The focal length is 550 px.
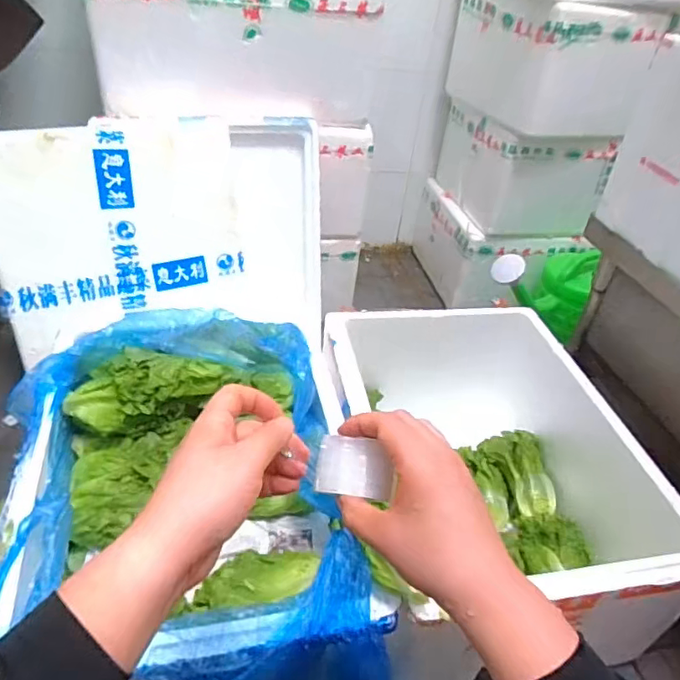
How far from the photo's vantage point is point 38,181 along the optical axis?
95.5 cm

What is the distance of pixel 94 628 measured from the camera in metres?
0.272

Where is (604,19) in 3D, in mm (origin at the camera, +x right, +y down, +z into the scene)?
(549, -666, 1149)

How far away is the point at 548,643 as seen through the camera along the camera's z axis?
0.996ft

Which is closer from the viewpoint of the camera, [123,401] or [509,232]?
[123,401]

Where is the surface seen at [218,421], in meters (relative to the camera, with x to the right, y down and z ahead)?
(-0.081, 0.054, 0.367)

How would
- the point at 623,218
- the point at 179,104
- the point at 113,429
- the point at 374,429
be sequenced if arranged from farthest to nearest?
1. the point at 179,104
2. the point at 623,218
3. the point at 113,429
4. the point at 374,429

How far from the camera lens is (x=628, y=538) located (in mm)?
902

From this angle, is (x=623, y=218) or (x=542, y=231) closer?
(x=623, y=218)

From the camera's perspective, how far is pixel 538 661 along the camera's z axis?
29.8 centimetres

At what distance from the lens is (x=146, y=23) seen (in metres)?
1.009

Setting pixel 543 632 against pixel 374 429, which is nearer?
pixel 543 632

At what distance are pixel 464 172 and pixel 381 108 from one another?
0.354 meters

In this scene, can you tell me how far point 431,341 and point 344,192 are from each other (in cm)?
40.4

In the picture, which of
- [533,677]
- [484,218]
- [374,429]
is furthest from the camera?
[484,218]

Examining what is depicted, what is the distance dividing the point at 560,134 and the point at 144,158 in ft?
3.109

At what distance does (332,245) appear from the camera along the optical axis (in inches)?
55.72

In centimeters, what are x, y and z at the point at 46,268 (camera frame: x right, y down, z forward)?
(-53.5, -13.1, 100.9)

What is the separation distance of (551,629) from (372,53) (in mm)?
1122

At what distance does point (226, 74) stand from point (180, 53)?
9.0 cm

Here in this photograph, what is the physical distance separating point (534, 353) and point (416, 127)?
919mm

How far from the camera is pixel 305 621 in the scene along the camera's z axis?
61.3 cm

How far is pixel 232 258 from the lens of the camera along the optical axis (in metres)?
1.146
